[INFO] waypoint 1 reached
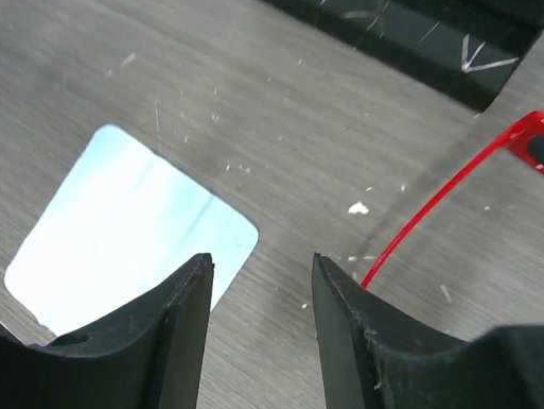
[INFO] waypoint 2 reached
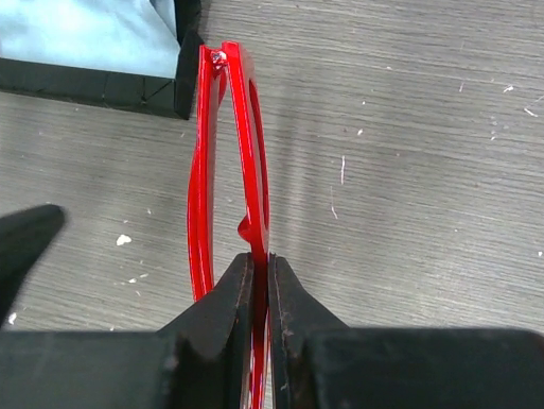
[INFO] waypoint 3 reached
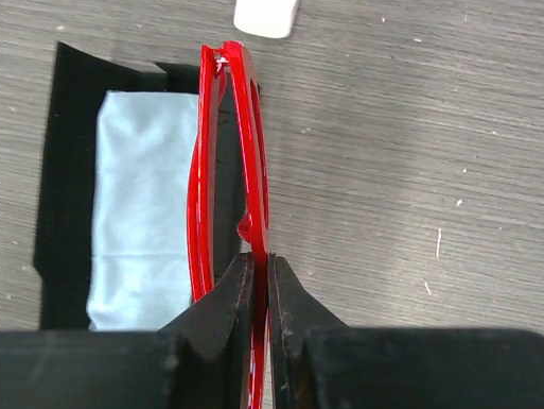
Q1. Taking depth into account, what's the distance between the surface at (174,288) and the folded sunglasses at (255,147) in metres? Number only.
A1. 0.142

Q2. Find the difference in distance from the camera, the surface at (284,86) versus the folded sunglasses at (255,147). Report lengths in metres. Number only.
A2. 0.114

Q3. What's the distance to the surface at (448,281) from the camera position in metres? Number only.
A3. 0.233

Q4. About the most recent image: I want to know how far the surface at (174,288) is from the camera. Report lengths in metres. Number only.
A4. 0.236

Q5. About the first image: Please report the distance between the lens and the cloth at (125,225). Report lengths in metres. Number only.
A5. 0.267

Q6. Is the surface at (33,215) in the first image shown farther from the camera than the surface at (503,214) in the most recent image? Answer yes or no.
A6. yes

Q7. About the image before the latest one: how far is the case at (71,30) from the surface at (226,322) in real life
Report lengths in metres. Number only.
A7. 0.263

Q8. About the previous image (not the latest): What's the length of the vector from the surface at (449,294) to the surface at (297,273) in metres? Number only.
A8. 0.091

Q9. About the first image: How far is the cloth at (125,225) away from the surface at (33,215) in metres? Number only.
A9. 0.073

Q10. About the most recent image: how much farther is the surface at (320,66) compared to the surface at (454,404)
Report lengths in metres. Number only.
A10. 0.201

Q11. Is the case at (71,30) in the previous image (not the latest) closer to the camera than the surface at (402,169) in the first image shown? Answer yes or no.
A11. no

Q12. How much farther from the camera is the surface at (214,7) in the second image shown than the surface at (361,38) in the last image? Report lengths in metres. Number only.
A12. 0.040

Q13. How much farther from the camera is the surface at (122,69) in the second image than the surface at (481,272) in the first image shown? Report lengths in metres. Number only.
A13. 0.055

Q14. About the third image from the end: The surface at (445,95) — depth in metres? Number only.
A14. 0.235

